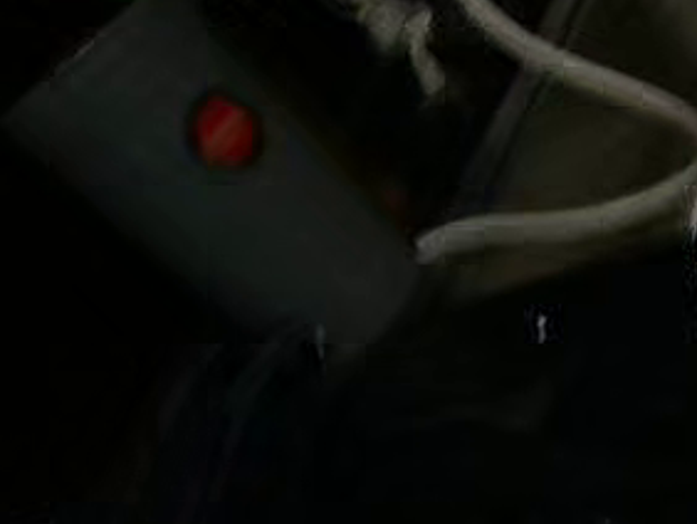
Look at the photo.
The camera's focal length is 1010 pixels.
How far is pixel 290,186 from where the picture was taken?
Answer:
61.1 centimeters
How far away from the viewer does pixel 171,448 sit?
Answer:
8.4 centimeters
Estimate the distance between the camera and pixel 307,147.
Answer:
62.6 centimeters
Roughly how far is pixel 283,248 from pixel 171,448 in the actual scene?
Answer:
52.9 centimeters
